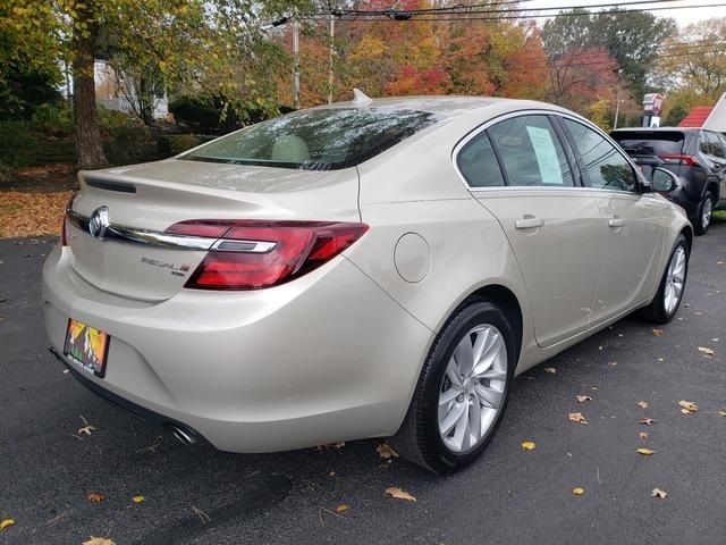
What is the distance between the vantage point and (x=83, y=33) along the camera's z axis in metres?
7.70

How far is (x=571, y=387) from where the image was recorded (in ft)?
11.3

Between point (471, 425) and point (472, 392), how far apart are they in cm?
15

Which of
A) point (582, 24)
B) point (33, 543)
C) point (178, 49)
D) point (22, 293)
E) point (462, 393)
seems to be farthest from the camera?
point (582, 24)

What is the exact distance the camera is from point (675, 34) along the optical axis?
198ft

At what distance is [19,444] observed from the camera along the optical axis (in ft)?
8.71

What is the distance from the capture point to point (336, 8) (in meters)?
22.4

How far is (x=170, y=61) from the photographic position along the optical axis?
861cm

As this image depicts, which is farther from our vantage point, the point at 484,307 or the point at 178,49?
the point at 178,49

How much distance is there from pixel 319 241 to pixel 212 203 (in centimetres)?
38

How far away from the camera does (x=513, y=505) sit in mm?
2307

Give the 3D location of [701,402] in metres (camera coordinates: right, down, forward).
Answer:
(1.91, 0.73, 3.29)

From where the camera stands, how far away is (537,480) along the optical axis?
248 centimetres

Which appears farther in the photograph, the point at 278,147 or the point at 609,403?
the point at 609,403

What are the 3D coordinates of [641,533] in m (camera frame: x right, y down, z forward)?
(1.03, 0.96, 2.16)

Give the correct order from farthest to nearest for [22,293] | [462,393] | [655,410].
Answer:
1. [22,293]
2. [655,410]
3. [462,393]

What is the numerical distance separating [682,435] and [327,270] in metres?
2.14

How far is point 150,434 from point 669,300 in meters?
3.93

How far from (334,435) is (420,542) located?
492mm

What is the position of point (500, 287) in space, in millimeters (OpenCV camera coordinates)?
(604, 67, 2559)

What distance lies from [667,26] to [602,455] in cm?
7242

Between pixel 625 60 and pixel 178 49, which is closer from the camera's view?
pixel 178 49

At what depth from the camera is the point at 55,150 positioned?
1488 cm
